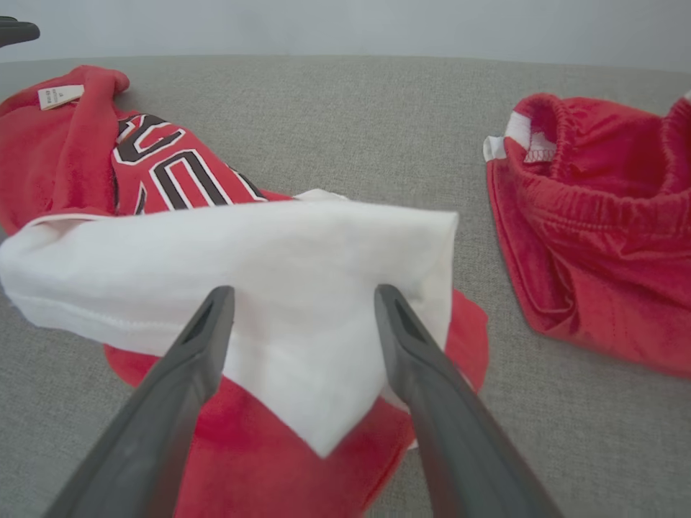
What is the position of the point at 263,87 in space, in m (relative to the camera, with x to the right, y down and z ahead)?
(-0.067, -0.142, 0.285)

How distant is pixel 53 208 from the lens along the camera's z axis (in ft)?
0.529

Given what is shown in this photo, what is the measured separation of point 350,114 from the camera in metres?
0.252

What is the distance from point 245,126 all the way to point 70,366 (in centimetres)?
18.3

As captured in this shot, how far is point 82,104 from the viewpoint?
0.196m

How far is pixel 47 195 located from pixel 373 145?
18.9cm

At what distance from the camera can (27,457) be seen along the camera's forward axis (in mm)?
140

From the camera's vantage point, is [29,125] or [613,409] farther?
[29,125]

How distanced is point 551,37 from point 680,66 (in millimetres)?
144

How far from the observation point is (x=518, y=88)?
0.270 meters

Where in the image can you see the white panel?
(258, 251)

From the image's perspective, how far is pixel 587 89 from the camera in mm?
272

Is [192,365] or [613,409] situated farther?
[613,409]

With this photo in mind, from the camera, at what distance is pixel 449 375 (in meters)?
0.076

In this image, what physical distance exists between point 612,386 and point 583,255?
0.052 m

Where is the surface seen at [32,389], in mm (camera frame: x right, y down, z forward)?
(-149, 63, 153)

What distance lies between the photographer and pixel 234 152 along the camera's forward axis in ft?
0.756

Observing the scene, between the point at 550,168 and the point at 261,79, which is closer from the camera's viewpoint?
the point at 550,168
